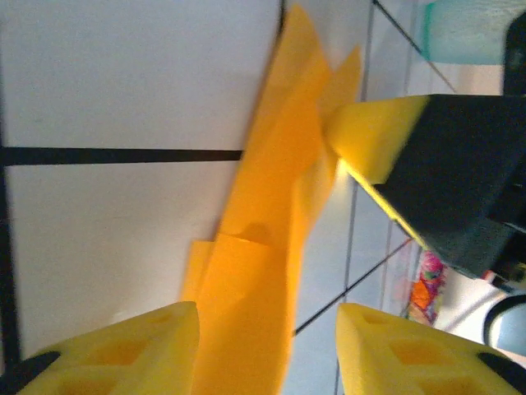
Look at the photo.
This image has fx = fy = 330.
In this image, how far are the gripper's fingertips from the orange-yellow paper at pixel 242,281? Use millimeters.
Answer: around 39 millimeters
